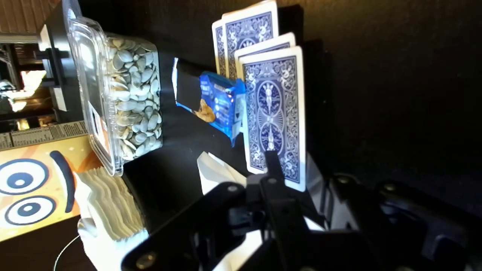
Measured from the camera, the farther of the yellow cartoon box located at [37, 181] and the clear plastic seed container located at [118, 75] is the yellow cartoon box.
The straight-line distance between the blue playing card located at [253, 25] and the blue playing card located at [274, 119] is 6.9 cm.
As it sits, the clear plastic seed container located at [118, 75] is 7.2 cm tall.
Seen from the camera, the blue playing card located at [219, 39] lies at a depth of 23.6 cm.
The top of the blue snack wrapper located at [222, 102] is 2.3 cm above the table.
